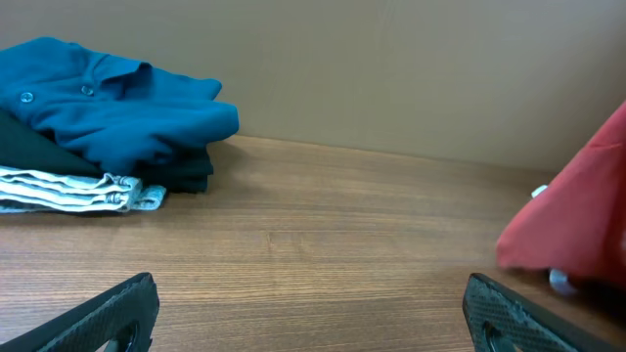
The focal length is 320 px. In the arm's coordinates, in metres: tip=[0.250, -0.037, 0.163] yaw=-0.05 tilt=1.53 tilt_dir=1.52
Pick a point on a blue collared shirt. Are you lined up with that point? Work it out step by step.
Blue collared shirt: pixel (108, 108)
Spot straight below the gripper: below the picture
Error right in the picture ≈ -0.226 m
Error up in the picture ≈ 0.288 m
Picture right, in the arm's axes = (cos(yaw), sin(yaw)) = (cos(-0.05), sin(-0.05)) = (0.999, -0.050)
Picture up, in the arm's axes = (-sin(yaw), cos(yaw)) = (0.050, 0.999)
Move = error right * picture right + error up * picture up = -0.226 * (0.999, -0.050) + 0.288 * (0.050, 0.999) = (-0.211, 0.299) m
Target = tip + move = (0.250, -0.037) + (-0.211, 0.299) = (0.039, 0.262) m
Distance to move = sqrt((-0.211)^2 + 0.299^2) = 0.366 m
Lined up (within 0.02 m)? 0.366 >= 0.02, so no
